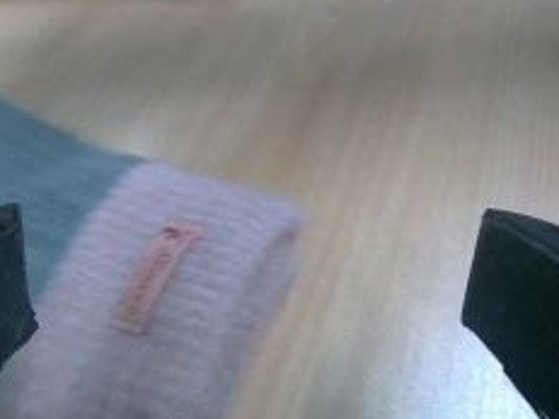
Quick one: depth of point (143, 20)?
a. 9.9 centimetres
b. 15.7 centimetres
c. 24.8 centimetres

c. 24.8 centimetres

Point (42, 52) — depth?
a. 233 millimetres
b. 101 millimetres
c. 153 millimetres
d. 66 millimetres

a. 233 millimetres

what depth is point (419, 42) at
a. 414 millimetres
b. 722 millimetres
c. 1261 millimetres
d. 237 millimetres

d. 237 millimetres

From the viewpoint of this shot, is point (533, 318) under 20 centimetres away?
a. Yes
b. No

a. Yes

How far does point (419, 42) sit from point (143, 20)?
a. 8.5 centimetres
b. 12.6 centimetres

b. 12.6 centimetres

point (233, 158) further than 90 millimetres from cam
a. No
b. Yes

b. Yes

